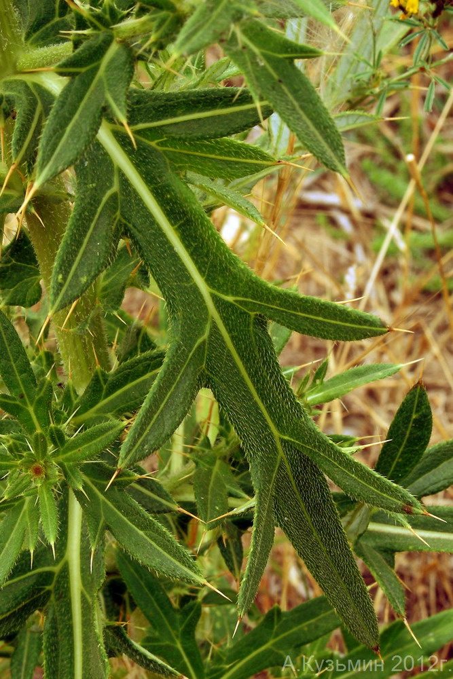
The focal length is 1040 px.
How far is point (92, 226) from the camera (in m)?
0.257
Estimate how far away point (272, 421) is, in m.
0.271
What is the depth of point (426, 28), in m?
0.348
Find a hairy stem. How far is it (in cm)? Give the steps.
Location: (86, 310)
Edge pixels: (39, 197), (87, 382)
Size in pixels = sqrt((87 - 39)**2 + (382 - 197)**2) = 191 px
True size ~ 5.5 cm
Distance from the camera = focal length * true size / size in pixels = 1040 * 5.5 / 191 = 29.9 cm
